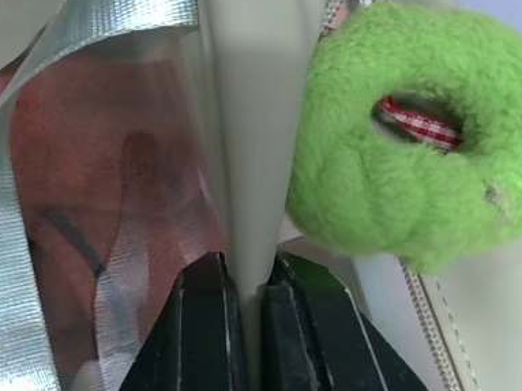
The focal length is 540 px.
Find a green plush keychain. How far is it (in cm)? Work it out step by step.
Location: (368, 192)
Edge pixels: (418, 270), (480, 13)
Apparent size = sqrt((480 - 418)**2 + (270 - 13)**2) = 264 px
True size ~ 5.0 cm
Distance = focal length * true size / apparent size = 540 * 5.0 / 264 = 10.2 cm
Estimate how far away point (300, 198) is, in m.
0.096
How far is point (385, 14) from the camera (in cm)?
10.3
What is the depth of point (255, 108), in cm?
7.9
